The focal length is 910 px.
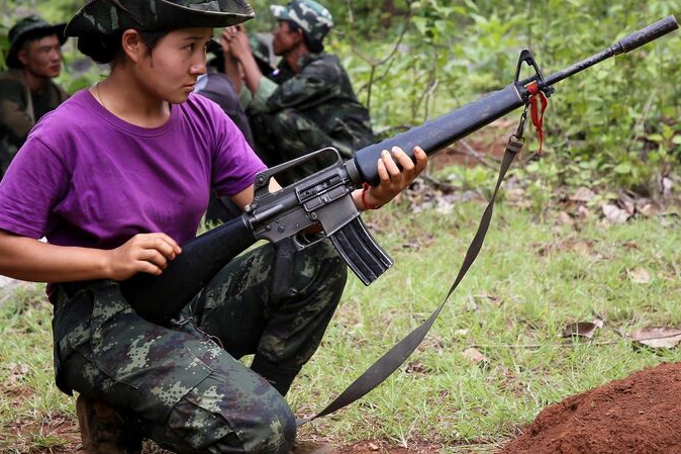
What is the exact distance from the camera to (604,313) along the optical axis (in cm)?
417

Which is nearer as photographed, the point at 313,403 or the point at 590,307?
the point at 313,403

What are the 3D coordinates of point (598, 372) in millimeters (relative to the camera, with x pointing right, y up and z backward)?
(1020, -575, -3592)

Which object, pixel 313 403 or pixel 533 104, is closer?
pixel 533 104

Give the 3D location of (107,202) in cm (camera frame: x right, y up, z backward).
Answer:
(-69, 7, -273)

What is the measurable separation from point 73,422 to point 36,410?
16 centimetres

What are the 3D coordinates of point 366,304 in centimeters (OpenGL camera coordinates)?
(13, -38, -446)

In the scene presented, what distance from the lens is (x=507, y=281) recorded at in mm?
4610

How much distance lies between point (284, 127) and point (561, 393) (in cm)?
350

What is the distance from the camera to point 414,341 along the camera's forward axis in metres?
2.99

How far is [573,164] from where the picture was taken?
20.4 ft

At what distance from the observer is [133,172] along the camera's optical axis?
279cm

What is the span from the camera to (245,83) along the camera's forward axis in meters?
6.68

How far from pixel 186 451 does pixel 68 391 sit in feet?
1.61

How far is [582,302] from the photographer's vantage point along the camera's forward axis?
4.27m

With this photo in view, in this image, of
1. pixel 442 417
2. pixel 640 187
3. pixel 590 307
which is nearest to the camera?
pixel 442 417

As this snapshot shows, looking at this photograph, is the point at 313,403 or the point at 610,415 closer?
the point at 610,415

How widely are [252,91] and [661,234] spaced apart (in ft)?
9.94

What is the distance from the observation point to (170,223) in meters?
2.88

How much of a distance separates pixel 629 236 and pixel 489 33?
7.93 ft

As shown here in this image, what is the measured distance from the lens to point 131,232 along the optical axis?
279 cm

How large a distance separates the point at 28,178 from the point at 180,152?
0.48 metres

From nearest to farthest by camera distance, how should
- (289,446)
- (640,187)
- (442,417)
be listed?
(289,446) → (442,417) → (640,187)
